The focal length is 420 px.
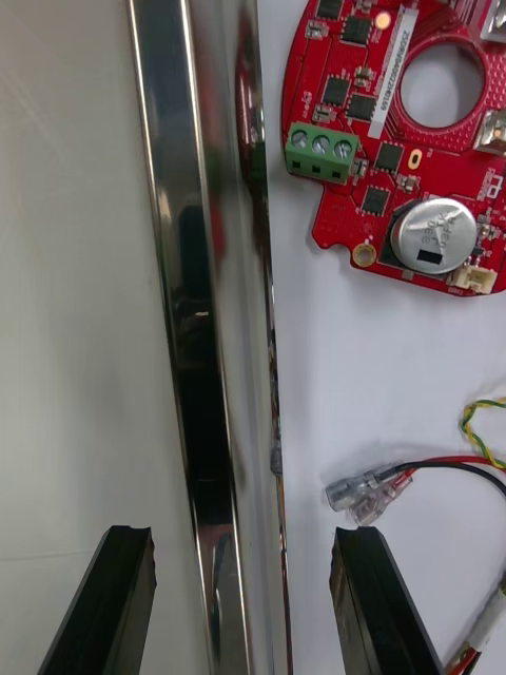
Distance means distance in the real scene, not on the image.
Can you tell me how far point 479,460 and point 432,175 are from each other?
0.085m

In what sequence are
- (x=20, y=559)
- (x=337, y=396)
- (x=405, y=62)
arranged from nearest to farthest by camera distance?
(x=405, y=62)
(x=337, y=396)
(x=20, y=559)

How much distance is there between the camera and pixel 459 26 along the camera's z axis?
9.5 centimetres

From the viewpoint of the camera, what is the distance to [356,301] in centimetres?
11.5

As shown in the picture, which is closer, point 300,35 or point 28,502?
point 300,35

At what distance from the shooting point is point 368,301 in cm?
11.5

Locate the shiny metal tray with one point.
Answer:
(200, 316)

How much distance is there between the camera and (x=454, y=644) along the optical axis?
0.479 feet

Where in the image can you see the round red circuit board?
(364, 136)

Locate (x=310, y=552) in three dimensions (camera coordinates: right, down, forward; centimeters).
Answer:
(2.2, 7.1, 13.6)

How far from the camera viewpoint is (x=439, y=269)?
10.0cm

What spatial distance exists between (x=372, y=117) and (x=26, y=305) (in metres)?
0.108

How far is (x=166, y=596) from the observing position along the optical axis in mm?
149

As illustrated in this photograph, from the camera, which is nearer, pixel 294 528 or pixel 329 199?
pixel 329 199

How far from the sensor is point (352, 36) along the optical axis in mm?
97

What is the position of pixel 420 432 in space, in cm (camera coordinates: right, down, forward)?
(5.3, 2.9, 12.5)

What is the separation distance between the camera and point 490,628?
0.468ft

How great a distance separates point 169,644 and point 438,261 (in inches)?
6.45

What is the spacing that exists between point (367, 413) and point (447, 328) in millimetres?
33
